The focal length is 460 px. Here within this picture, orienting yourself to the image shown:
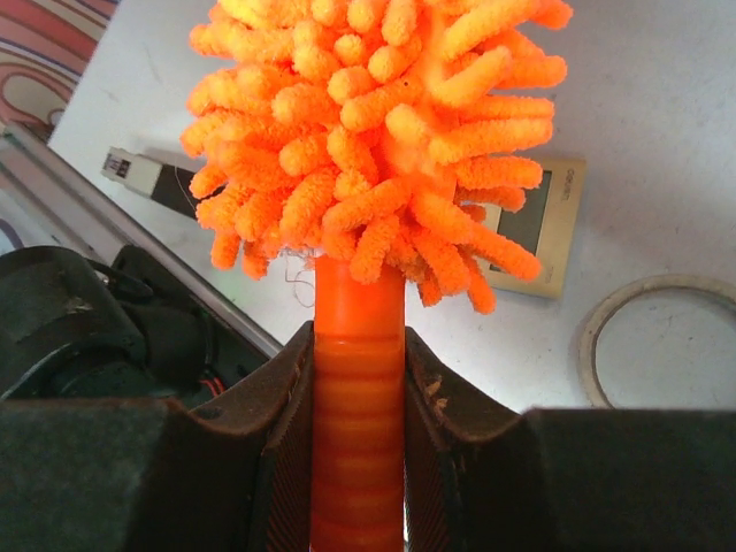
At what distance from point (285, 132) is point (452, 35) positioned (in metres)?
0.042

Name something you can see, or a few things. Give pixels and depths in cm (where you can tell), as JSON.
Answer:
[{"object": "tape ring", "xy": [667, 345]}, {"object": "orange plastic handle", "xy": [357, 426], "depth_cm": 10.6}]

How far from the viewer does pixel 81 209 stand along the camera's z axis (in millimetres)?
403

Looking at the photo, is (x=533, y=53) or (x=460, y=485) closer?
(x=460, y=485)

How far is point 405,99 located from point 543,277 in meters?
0.177

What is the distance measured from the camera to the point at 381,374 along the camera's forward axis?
0.109m

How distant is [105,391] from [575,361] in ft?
0.817

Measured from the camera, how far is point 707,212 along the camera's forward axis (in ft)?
0.767

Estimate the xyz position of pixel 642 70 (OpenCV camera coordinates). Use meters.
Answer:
(0.153, -0.117, 0.250)

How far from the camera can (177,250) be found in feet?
1.172

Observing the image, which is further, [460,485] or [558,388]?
[558,388]

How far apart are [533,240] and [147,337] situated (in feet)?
0.759

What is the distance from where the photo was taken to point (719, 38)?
0.784 feet

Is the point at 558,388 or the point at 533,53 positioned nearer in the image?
the point at 533,53

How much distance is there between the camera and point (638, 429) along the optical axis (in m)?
0.034

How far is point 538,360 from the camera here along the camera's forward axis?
0.843 feet

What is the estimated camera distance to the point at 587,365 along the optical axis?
0.239 metres

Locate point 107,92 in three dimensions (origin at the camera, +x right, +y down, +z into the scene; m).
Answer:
(-0.231, -0.168, 0.402)
